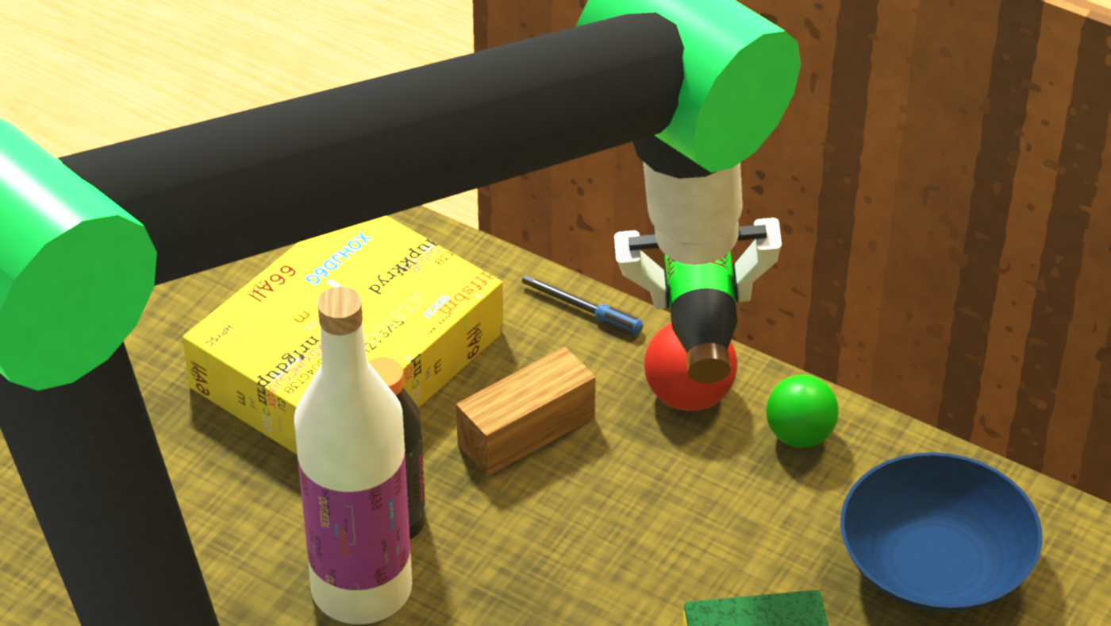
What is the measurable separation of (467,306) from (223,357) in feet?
0.648

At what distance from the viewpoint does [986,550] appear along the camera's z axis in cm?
206.4

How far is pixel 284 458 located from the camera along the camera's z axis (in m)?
2.133

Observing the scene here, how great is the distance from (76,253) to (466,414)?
2.626 ft

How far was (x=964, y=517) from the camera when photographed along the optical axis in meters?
2.082

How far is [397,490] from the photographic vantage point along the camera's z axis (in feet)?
6.364

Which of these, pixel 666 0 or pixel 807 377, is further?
pixel 807 377

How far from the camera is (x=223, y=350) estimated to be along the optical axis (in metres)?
2.133

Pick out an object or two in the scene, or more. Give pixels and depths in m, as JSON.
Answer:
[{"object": "box", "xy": [401, 322], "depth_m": 2.155}, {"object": "bowl", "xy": [940, 531], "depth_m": 2.077}]

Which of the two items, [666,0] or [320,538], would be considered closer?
[666,0]

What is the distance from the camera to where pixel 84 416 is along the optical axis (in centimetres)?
142.6

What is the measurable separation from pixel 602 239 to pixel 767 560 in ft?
2.568

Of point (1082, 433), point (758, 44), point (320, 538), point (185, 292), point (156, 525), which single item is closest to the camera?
point (156, 525)

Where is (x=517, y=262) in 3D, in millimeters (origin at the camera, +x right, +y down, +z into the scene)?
(-32, -42, 2287)

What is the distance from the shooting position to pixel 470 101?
5.096 ft

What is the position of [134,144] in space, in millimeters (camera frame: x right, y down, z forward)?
(-219, -88, 1415)

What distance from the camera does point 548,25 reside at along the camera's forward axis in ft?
8.642

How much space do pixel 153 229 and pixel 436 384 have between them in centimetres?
80.1
